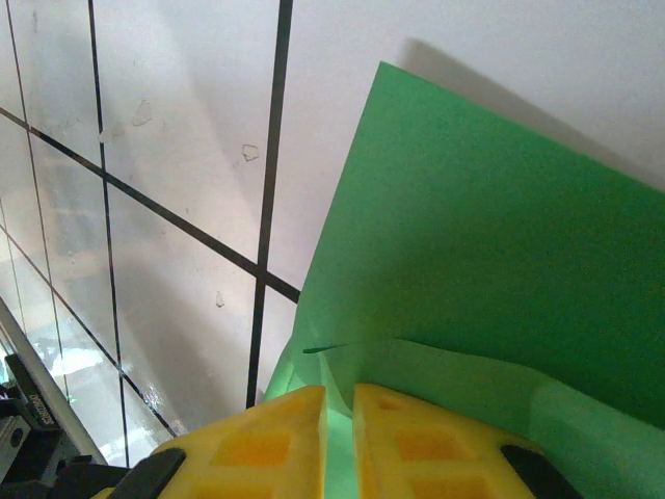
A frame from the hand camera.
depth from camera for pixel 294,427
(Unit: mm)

I'd say 70mm.

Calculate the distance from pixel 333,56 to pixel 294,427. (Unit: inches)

roughly 2.7in

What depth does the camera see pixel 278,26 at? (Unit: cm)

Somewhere near 8.6cm.

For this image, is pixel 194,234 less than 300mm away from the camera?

yes

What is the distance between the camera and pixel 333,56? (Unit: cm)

Pixel 333,56 sits about 7.9cm away.

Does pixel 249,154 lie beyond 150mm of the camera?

no

